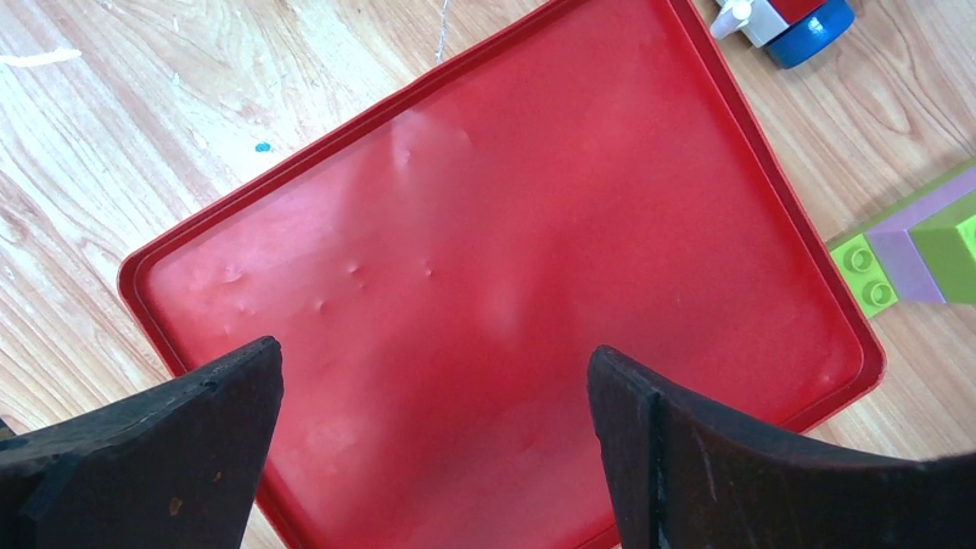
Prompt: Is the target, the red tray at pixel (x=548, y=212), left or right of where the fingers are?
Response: right

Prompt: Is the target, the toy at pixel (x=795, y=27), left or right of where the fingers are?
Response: right

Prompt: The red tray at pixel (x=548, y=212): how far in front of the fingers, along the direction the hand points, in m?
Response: about 0.078 meters

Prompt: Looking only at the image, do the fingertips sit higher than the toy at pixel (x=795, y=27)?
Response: no

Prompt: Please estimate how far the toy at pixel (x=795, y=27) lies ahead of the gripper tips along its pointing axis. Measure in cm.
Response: about 11.3 centimeters

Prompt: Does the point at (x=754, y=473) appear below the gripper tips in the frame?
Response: yes

